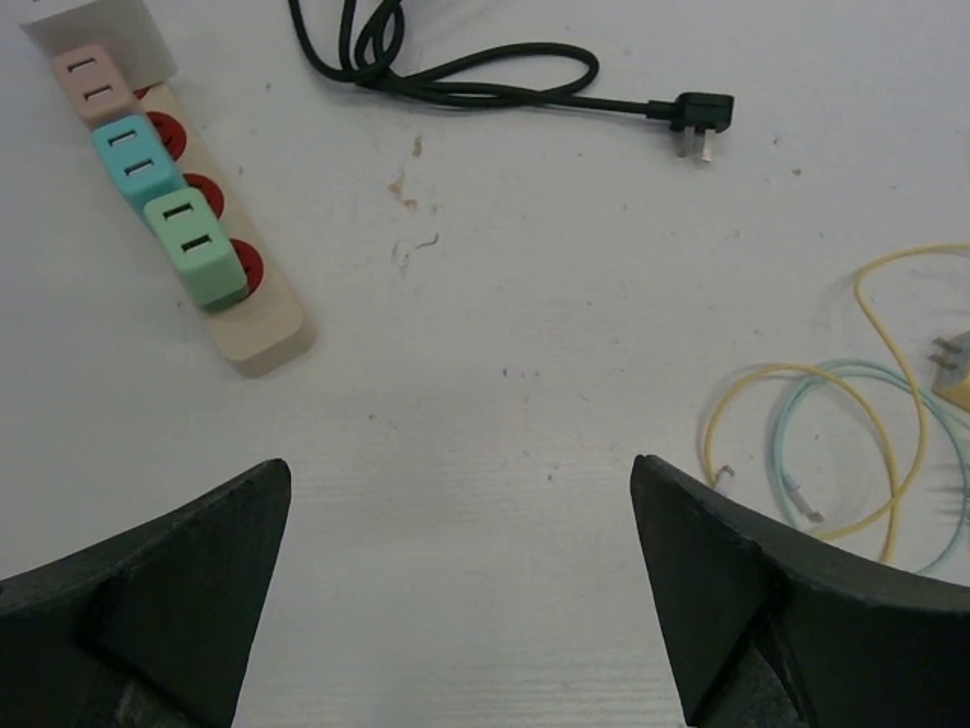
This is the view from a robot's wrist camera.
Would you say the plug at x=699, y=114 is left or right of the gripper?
The plug at x=699, y=114? right.
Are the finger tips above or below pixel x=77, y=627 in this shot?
The finger tips appear above pixel x=77, y=627 in the shot.
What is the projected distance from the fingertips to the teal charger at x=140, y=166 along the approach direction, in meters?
0.163 meters in the pointing direction.
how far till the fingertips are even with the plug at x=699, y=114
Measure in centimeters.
The plug at x=699, y=114 is 27.7 centimeters ahead.
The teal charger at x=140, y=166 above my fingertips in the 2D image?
Yes.
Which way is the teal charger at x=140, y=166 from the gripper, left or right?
It's left for the teal charger at x=140, y=166.
